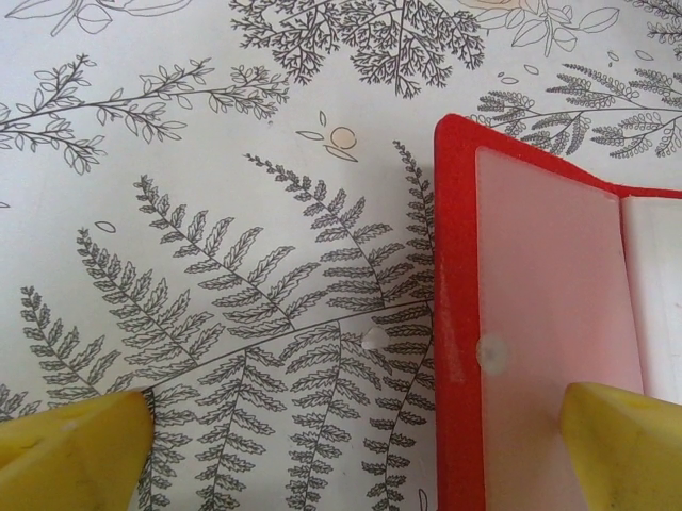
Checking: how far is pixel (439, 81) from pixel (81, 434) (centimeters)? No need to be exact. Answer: 13 cm or so.
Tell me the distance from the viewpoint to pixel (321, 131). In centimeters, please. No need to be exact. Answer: It's about 12 cm away.
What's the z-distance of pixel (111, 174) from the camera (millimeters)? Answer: 108 mm, roughly.
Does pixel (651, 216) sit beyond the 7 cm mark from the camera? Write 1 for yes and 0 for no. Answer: 1
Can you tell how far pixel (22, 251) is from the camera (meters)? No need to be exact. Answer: I'd say 0.10 m.
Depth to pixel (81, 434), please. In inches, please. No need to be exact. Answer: Close to 3 in.
